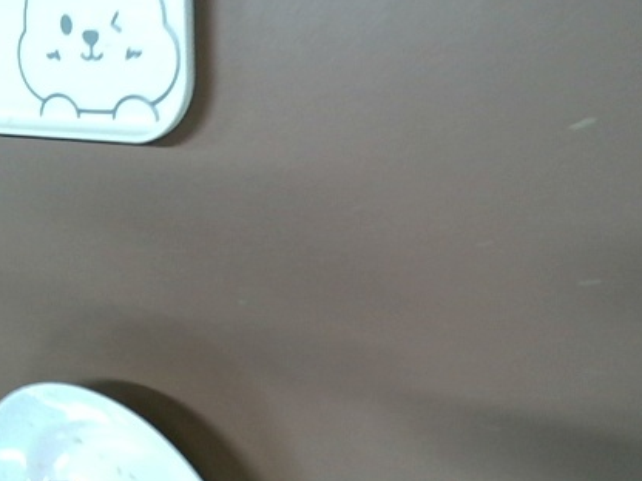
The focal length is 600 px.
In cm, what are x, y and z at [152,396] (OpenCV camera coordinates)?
(-10.6, 9.8, 36.3)

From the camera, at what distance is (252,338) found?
0.323 metres

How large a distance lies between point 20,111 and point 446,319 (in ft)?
0.906

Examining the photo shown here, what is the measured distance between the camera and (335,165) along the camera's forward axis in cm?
28.4

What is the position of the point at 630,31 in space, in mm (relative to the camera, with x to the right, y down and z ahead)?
(113, -76, 228)

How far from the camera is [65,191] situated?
0.357 m

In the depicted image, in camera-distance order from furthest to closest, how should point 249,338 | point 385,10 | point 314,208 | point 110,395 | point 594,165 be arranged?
1. point 110,395
2. point 249,338
3. point 314,208
4. point 385,10
5. point 594,165

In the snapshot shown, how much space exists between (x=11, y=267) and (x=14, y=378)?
0.086 metres

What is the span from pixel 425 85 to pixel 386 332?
0.115m

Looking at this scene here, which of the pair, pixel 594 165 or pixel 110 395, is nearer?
pixel 594 165

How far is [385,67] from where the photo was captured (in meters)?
0.266

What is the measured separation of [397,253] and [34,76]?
23.5 centimetres

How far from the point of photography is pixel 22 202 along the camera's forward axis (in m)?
0.374

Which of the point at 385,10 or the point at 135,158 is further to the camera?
the point at 135,158

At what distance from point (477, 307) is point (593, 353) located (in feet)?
0.167

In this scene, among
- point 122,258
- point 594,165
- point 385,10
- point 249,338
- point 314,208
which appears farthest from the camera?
point 122,258

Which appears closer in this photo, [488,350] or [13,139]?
[488,350]

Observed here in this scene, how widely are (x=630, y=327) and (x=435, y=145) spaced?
110 millimetres

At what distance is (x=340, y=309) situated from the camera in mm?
298

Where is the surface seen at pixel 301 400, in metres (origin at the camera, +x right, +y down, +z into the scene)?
(-0.011, 0.087, 0.318)

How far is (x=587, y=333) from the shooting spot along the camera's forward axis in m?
0.253

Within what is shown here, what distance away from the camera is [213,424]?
347 mm

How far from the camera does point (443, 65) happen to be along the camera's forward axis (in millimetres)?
257
